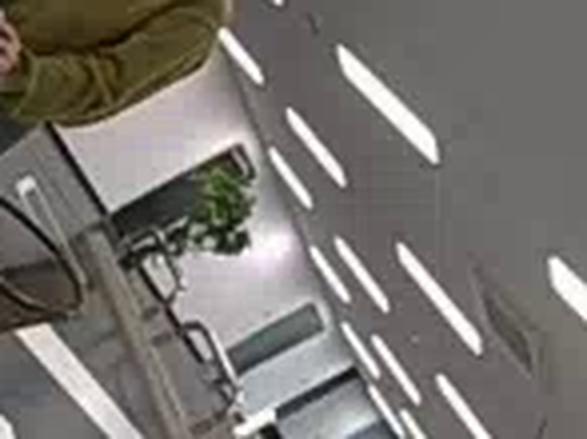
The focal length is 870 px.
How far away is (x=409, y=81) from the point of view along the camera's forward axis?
5.760 m

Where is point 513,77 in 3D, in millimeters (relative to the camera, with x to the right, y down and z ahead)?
(1035, -693, 4393)

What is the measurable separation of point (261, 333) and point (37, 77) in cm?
782.7

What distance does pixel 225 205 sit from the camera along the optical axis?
8674mm

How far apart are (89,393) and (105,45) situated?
3.999 m

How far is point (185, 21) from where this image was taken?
1717 mm

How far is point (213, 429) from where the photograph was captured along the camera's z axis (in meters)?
7.873

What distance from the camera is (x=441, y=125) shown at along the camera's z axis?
18.546ft

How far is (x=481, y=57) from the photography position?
4.624 meters

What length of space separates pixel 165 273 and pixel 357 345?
7.504ft

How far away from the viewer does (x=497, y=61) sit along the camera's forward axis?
445.5 centimetres

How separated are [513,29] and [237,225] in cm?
494.3

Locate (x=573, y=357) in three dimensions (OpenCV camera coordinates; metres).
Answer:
(1.664, 0.833, 5.682)

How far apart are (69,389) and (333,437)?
4.971 m

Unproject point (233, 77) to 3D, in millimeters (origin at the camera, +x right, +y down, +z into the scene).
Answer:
(-648, -1479, 8988)

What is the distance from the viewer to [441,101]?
17.838 ft

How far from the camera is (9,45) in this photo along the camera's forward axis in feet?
4.433
